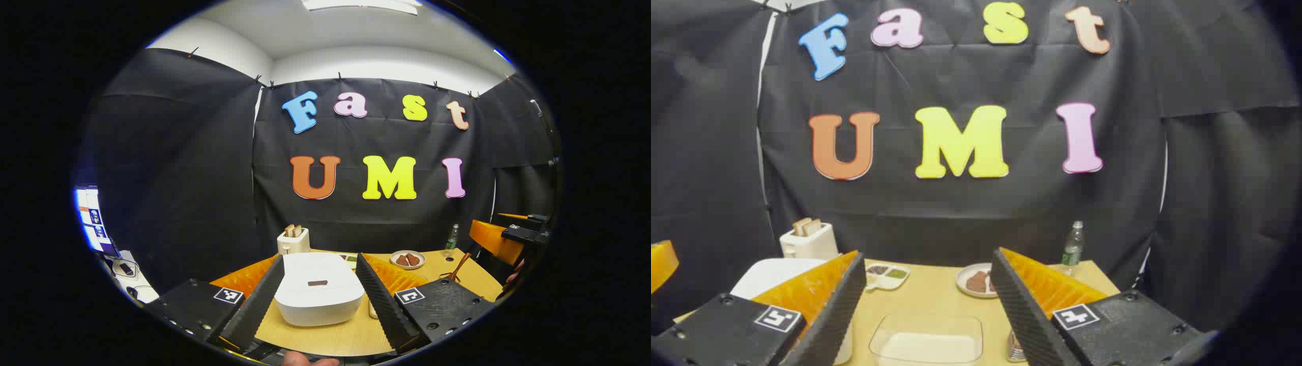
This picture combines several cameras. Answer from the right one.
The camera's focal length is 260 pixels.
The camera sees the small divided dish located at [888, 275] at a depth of 77.7 centimeters.
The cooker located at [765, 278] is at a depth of 36.8 centimeters.
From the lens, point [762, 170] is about 86.0 centimeters away.
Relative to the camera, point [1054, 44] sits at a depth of 97.4 centimeters.
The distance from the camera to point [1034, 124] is 98.6 centimeters.
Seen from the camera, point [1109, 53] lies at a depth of 96.8 centimeters.
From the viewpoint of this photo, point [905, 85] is 93.5 centimeters away.
